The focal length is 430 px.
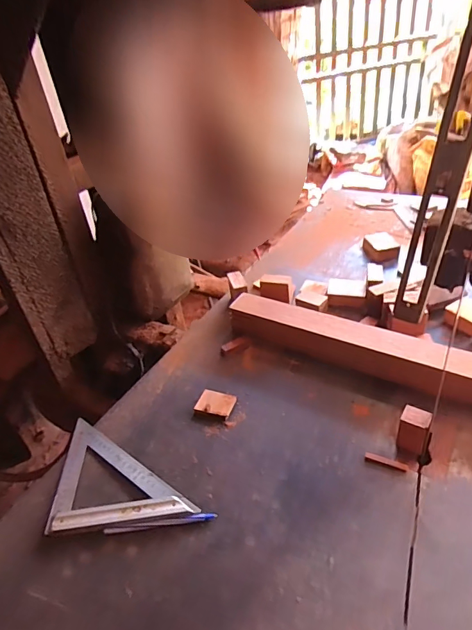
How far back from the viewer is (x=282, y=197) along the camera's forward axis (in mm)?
2289

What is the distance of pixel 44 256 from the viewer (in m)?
0.794

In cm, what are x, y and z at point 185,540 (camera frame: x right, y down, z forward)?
(-6.0, 26.7, 51.1)

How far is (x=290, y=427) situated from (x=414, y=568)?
227mm

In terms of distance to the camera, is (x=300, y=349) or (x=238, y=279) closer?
(x=300, y=349)

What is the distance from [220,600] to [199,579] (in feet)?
0.105

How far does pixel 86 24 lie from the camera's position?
994 millimetres

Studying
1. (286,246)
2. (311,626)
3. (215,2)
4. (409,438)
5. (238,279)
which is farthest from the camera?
(215,2)

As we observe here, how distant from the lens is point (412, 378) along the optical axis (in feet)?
2.097

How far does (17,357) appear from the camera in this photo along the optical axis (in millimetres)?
1162

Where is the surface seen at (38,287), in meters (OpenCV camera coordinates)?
(-0.367, -0.051, 0.803)

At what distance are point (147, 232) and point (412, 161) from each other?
1.803 metres

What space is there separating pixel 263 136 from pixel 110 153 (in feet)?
3.696

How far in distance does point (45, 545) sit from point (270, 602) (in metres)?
0.275

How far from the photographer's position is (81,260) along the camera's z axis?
2.899 feet

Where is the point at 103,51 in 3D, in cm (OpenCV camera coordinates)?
(-32.9, -65.5, 107.1)

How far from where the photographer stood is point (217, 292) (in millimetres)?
1032

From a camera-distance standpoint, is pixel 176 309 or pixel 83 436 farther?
pixel 176 309

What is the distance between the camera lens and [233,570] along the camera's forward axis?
475 mm

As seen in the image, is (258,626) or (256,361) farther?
(256,361)

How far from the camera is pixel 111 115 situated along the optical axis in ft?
3.760

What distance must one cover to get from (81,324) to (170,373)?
0.274 meters

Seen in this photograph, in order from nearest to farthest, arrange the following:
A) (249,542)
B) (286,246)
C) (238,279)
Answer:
(249,542) → (238,279) → (286,246)
